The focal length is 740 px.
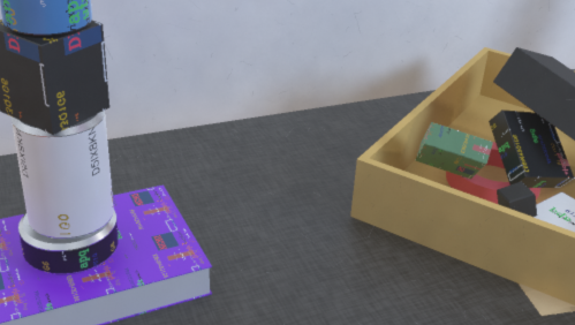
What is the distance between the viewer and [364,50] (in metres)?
1.098

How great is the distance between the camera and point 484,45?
1.187m

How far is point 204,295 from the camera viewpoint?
0.700 m

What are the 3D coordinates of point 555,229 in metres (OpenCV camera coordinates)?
(0.255, 0.064, 0.689)

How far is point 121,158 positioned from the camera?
0.903m

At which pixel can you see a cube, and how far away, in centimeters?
[517,198], 76.3 centimeters

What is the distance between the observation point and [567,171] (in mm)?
835

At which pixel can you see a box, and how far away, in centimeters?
[453,151], 77.3 centimeters

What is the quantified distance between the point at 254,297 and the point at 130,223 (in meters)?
0.146

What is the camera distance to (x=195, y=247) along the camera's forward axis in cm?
70.9

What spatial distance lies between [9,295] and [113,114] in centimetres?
39.2

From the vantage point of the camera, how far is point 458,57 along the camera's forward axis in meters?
1.177

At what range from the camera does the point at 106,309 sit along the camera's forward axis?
65.8 centimetres

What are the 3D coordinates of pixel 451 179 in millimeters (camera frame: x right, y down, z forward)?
(196, 20, 875)
